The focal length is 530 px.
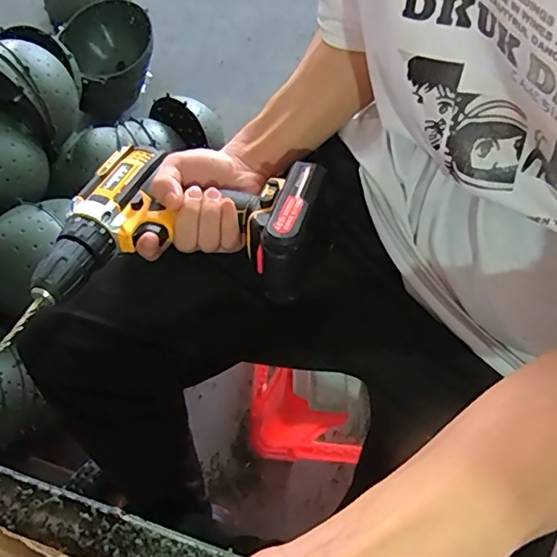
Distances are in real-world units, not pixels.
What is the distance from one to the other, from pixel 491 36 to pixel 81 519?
1.288 feet

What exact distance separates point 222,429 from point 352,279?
0.673 meters

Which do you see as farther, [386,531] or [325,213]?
[325,213]

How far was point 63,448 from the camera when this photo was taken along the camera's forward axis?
96.7 cm

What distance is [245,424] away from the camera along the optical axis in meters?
1.074

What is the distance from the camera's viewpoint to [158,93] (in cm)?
131.6

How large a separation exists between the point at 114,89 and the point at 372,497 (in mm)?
1125

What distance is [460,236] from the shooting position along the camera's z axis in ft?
1.410

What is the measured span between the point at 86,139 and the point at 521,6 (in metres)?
0.948

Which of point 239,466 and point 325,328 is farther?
point 239,466

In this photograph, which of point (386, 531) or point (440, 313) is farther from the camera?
point (440, 313)

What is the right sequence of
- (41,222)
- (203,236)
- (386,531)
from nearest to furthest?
1. (386,531)
2. (203,236)
3. (41,222)

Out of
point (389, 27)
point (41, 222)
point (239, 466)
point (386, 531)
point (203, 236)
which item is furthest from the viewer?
point (239, 466)

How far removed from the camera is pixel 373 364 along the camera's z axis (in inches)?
18.95

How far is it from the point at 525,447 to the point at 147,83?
1240 millimetres

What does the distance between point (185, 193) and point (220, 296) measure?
0.100 meters

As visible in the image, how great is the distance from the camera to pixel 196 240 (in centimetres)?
44.8

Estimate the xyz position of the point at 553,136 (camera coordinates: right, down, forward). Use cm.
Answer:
(15.9, -8.3, 32.4)

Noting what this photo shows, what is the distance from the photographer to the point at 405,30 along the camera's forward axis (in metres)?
0.349

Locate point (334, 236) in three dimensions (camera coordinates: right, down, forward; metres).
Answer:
(0.049, -0.037, 0.479)

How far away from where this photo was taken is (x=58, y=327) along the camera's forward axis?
47.4cm

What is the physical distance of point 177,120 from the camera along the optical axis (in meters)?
1.219

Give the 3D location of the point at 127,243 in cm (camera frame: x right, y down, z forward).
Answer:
(-12.9, -2.9, 43.8)
